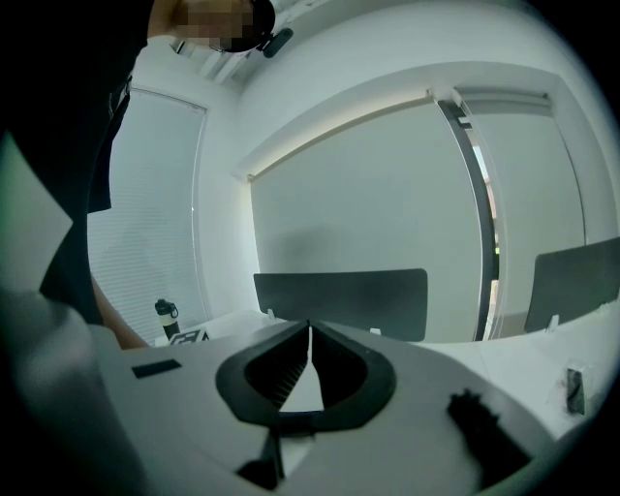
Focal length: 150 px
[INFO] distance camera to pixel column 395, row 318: 39.1 centimeters
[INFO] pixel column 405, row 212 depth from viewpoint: 50.3 centimeters
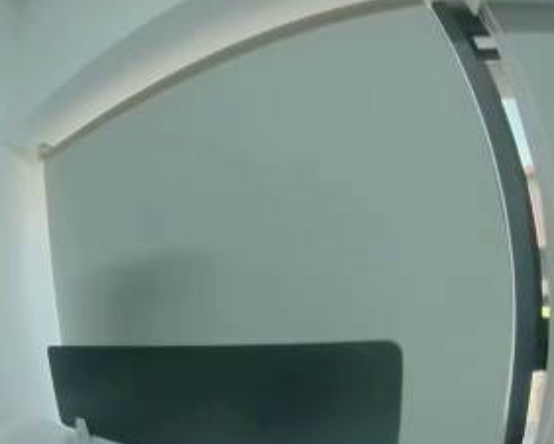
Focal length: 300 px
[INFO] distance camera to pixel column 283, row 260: 62.9 centimeters
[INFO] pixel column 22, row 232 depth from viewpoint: 74.9 centimeters
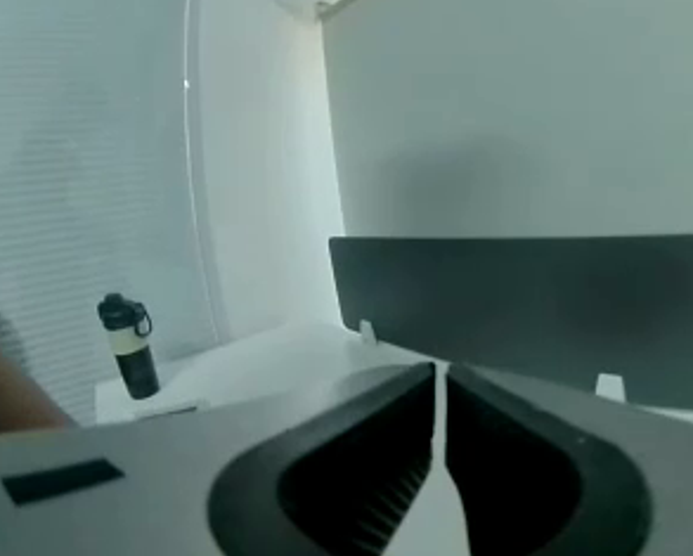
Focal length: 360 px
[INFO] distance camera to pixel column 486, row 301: 54.9 centimeters
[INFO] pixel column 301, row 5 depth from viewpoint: 92.6 centimeters
